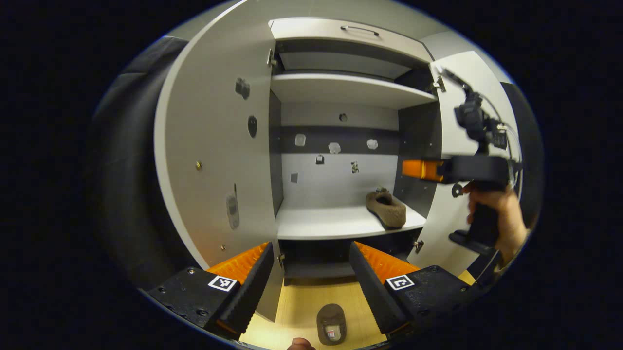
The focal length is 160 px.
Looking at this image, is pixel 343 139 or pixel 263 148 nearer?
pixel 263 148

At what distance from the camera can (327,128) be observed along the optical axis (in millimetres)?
579

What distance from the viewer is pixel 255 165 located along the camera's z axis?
0.858 feet

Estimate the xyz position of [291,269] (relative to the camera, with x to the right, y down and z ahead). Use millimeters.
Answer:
(-81, 405, 510)

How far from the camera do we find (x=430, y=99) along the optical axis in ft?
1.003

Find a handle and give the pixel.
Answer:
[359,30]

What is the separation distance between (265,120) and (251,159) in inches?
4.57

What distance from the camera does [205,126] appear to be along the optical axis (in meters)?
0.115

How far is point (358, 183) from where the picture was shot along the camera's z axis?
2.078 feet

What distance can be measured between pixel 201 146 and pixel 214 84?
0.077 meters

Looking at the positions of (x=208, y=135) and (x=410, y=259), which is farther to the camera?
(x=410, y=259)

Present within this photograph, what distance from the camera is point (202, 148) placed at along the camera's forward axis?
0.116 metres

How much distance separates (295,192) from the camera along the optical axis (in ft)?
2.120

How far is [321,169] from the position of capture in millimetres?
621

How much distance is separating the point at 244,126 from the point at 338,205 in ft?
1.595

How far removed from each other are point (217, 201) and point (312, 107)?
1.801ft

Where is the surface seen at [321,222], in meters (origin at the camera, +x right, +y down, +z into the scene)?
(0.031, 0.163, 0.486)

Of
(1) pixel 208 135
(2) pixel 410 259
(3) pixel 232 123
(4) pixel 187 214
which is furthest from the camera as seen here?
(2) pixel 410 259
